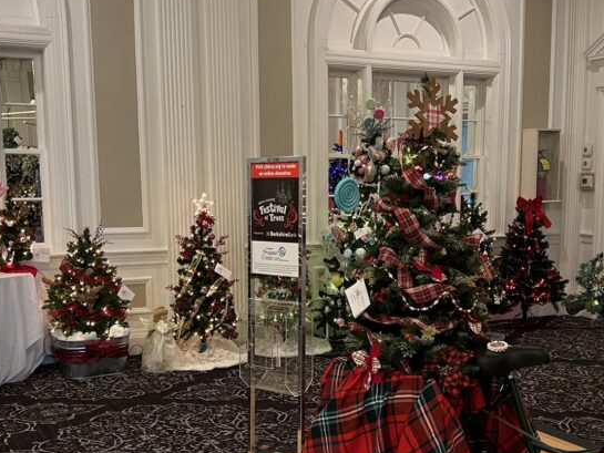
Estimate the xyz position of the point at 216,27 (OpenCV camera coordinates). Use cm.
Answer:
(-72, -169, 751)

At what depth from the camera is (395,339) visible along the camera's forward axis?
10.7ft

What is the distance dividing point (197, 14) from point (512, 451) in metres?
5.24

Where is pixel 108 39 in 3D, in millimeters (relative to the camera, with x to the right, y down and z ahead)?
(-1584, -1523, 7244)

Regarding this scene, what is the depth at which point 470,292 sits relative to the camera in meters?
3.31

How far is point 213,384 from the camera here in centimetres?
612

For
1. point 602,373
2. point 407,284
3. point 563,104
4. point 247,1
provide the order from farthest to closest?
point 563,104 > point 247,1 > point 602,373 > point 407,284

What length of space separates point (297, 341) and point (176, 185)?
3686 mm

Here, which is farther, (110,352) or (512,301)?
(512,301)

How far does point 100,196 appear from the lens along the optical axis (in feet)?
23.7

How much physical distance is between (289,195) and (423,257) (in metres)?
0.87

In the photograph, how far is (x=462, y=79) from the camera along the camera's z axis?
28.8 ft

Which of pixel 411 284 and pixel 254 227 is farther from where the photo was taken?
pixel 254 227

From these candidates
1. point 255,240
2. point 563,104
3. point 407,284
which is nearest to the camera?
point 407,284

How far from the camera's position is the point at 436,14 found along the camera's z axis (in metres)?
8.78

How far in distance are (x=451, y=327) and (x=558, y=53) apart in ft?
21.8

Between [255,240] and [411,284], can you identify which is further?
[255,240]

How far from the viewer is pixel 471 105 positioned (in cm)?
906

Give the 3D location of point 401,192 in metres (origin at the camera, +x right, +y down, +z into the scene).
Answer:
(0.39, -0.13, 3.35)

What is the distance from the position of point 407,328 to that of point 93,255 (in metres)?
3.93

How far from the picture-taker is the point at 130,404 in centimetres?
559

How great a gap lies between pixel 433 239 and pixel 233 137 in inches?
179

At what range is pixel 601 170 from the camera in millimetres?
8920
